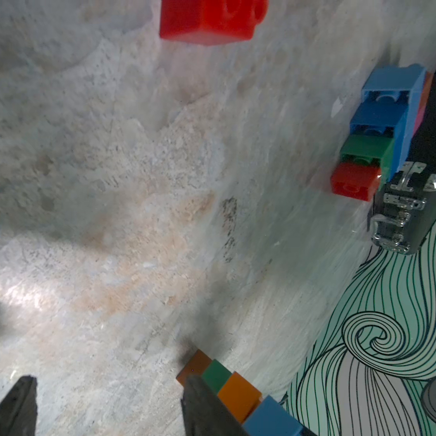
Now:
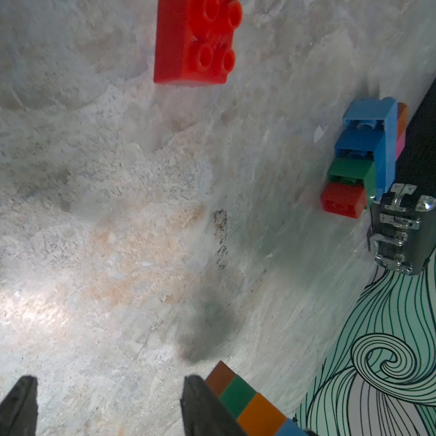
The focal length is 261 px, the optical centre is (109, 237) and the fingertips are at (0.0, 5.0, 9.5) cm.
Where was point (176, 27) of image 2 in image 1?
out of view
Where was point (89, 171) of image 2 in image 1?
[77, 158]
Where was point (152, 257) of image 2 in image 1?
[154, 257]
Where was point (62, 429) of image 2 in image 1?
out of view
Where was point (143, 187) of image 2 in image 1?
[145, 176]
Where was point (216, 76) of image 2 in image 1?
[242, 28]
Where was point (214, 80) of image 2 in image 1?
[239, 33]
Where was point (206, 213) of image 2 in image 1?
[215, 203]
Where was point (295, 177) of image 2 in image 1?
[308, 157]
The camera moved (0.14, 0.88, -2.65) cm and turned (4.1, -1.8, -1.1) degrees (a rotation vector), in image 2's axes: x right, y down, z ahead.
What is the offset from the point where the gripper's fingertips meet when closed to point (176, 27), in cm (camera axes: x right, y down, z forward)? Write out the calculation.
Match in image 1: out of view, so can't triangulate
Depth by eye ~ 11.3 cm
Right of the camera ~ 2.9 cm
Down from the camera ~ -8.5 cm
Offset = (right, down, depth) - fingertips = (2.9, -8.5, 11.3) - (0.0, 5.0, 9.5) = (2.9, -13.5, 1.8) cm
If I closed now, would that point be between the fingertips? no
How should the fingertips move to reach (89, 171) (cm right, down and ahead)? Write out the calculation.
Match in image 1: (77, 158)
Lens distortion: small
With the camera's turn undone = (77, 158) rotated by (-4.1, 1.8, 1.1) degrees = (87, 178)
Parallax in y = 178 - 171 = 7 px, too small to triangulate
Depth by eye ~ 12.6 cm
Right of the camera ~ -0.9 cm
Down from the camera ~ -3.0 cm
Offset = (right, down, depth) - fingertips = (-0.9, -3.0, 12.6) - (0.0, 5.0, 9.5) = (-0.9, -8.0, 3.1) cm
If I closed now, would that point be between the fingertips? no
